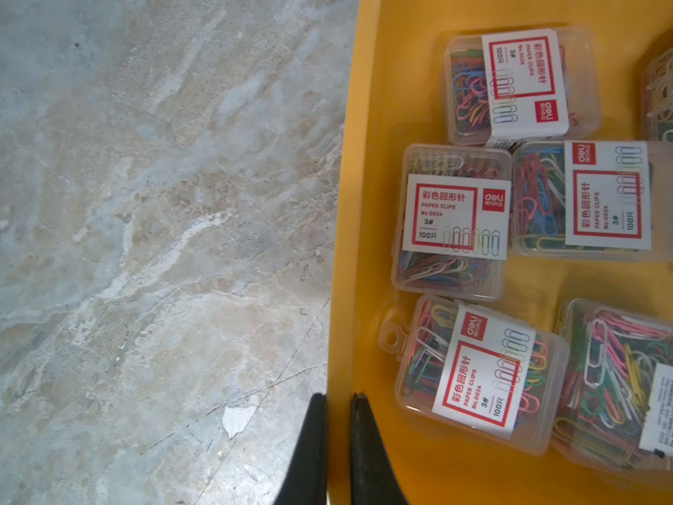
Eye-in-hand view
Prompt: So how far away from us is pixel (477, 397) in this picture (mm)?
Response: 130 mm from the camera.

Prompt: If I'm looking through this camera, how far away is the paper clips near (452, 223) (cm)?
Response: Looks like 13.9 cm.

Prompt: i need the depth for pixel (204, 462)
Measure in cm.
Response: 15.9 cm from the camera.

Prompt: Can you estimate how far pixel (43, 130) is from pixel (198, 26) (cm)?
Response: Just about 11.6 cm.

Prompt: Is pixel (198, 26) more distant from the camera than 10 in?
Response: no

